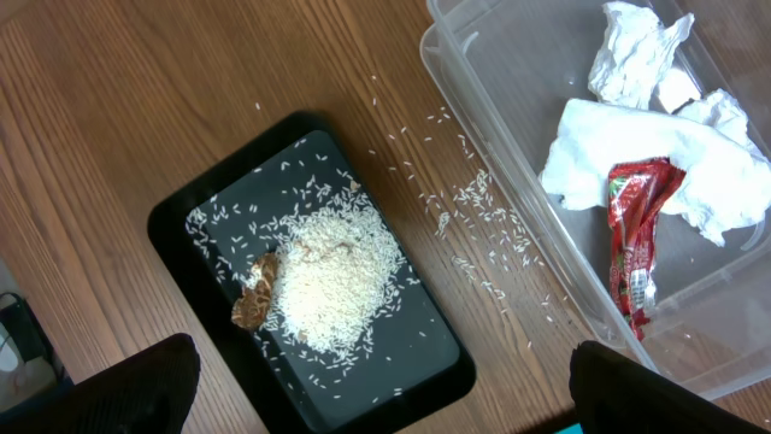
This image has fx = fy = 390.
the small red wrapper from gripper fingertips (centimetres): 29
gripper-frame offset to the black tray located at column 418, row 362 (centimetres; positive means right and down and forward): 3, 20, 19
the brown food scrap located at column 253, row 305 horizontal offset from tool tip (centimetres; positive means right): -12
